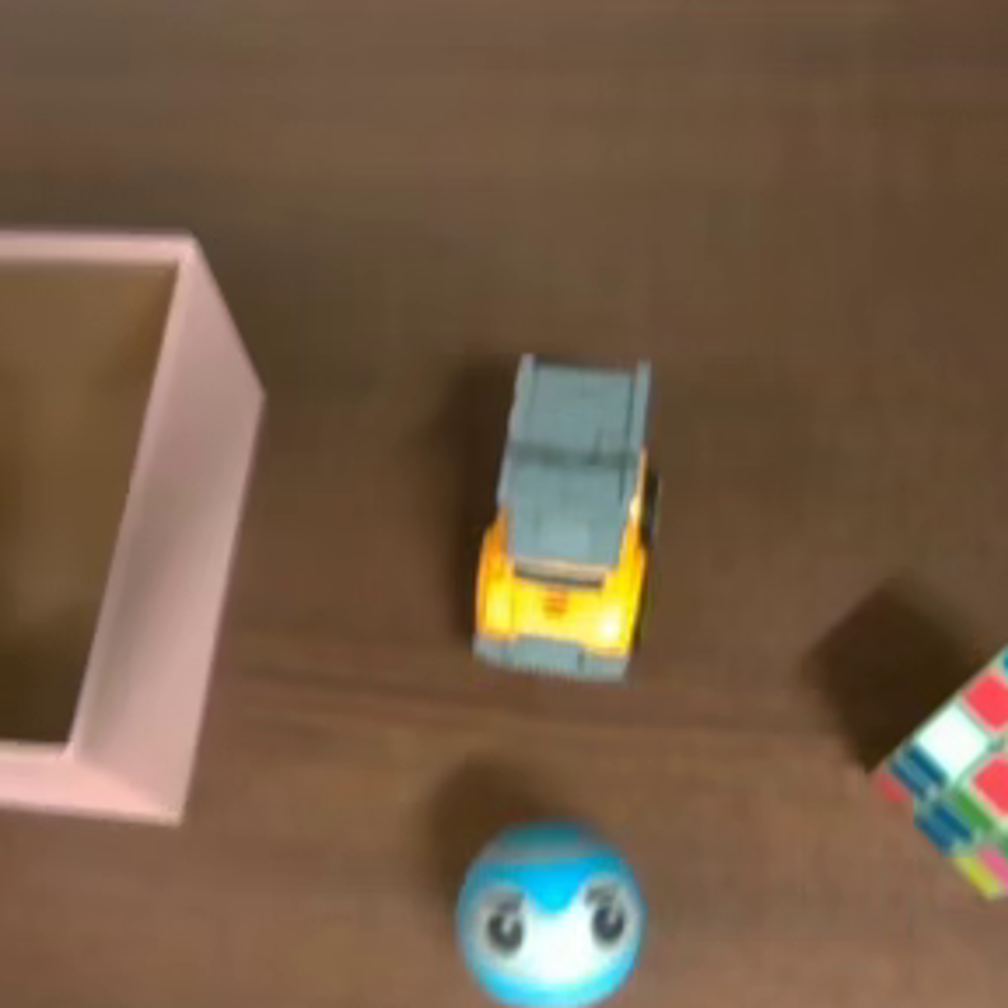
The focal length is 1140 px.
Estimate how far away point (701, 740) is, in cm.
41.7
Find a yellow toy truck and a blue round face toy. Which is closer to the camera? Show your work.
Yellow toy truck: at (579, 495), depth ≈ 37.9 cm
Blue round face toy: at (547, 901), depth ≈ 34.1 cm
Comparison: 34.1 < 37.9
Closer to the camera: blue round face toy
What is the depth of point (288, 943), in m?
0.399
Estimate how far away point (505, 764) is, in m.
0.419
